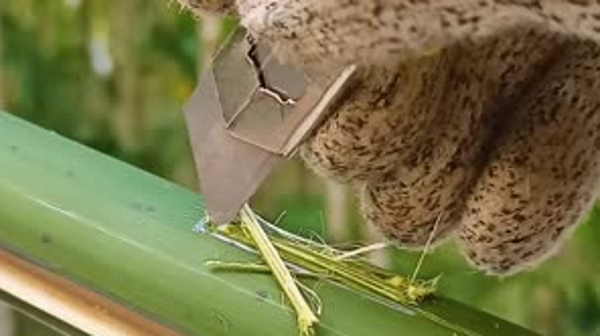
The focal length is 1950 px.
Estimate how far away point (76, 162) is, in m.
0.40
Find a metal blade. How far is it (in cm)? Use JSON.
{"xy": [223, 156], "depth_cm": 35.8}
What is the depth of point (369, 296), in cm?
36.4
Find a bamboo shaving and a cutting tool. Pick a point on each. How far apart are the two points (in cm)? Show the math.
Bamboo shaving: at (321, 264), depth: about 37.4 cm
Cutting tool: at (252, 118), depth: about 35.0 cm
Gap across the image: about 2.9 cm
Depth gap = 37.4 - 35.0 = 2.4 cm
Distance = sqrt(gap across the image^2 + depth gap^2) = sqrt(2.9^2 + 2.4^2) = 3.8 cm
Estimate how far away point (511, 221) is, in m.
0.35
